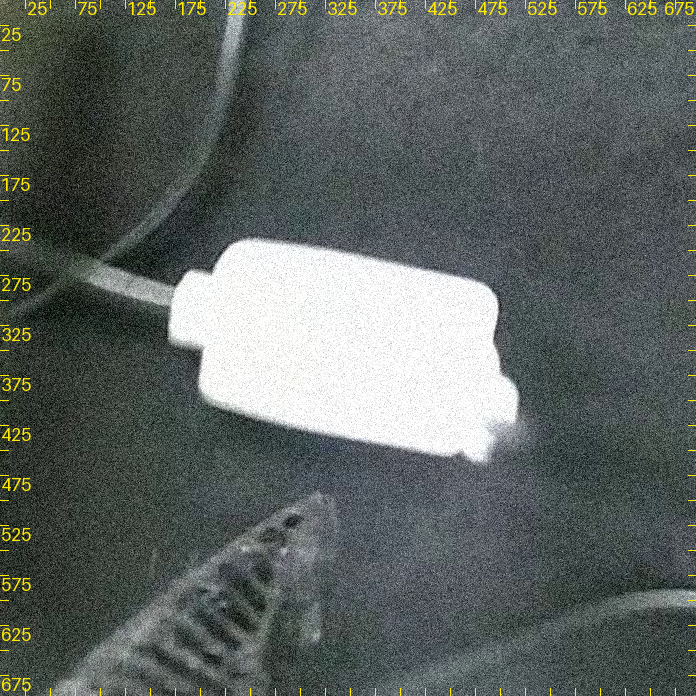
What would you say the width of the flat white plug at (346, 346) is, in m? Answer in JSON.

{"estimate_m": 0.03}

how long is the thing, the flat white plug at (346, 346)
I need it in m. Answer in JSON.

{"estimate_m": 0.06}

